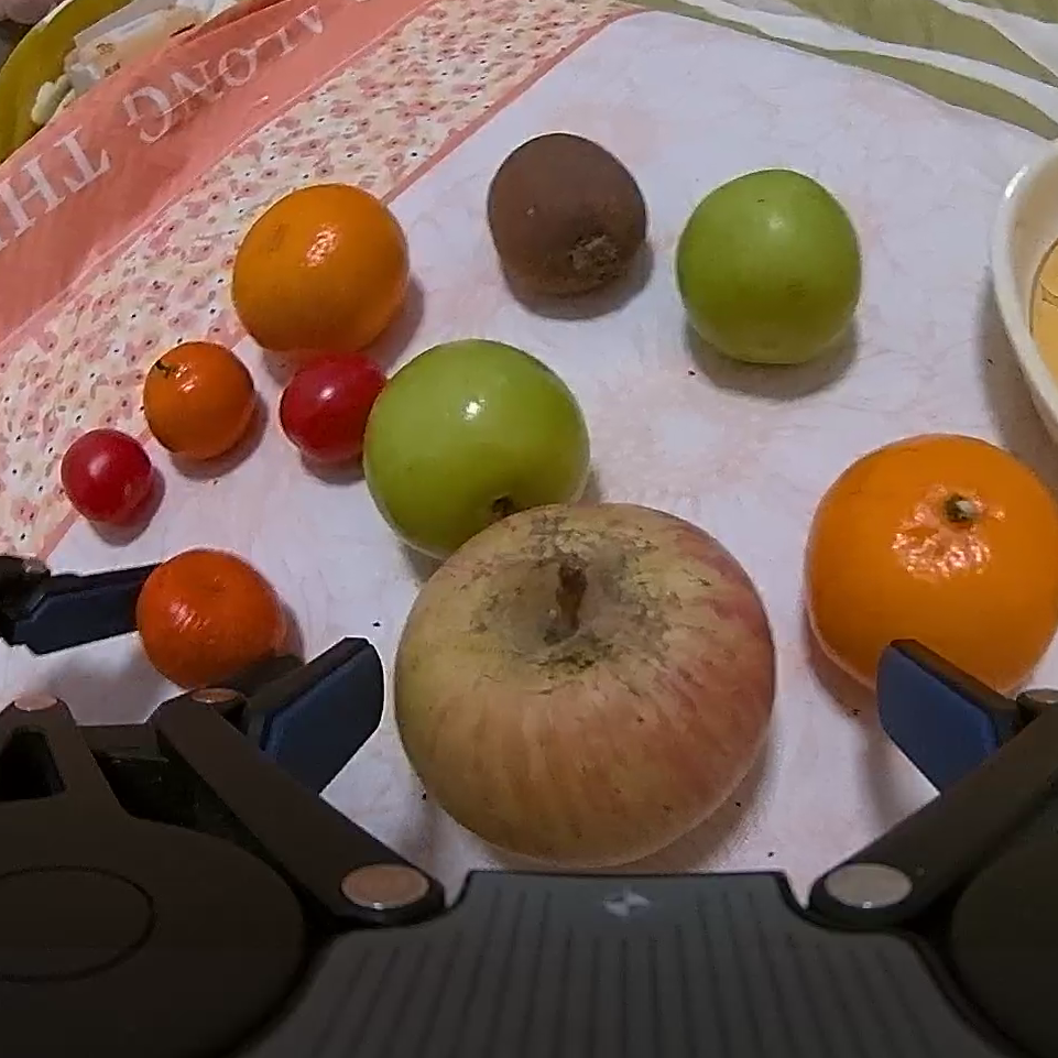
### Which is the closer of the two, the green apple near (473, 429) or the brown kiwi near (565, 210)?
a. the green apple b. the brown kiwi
a

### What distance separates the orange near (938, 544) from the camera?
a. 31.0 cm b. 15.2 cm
b

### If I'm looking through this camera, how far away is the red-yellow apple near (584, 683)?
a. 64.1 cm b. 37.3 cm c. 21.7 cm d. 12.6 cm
d

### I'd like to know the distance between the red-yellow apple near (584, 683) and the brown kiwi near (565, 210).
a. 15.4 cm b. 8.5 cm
a

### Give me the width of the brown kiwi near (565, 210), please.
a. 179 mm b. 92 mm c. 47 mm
c

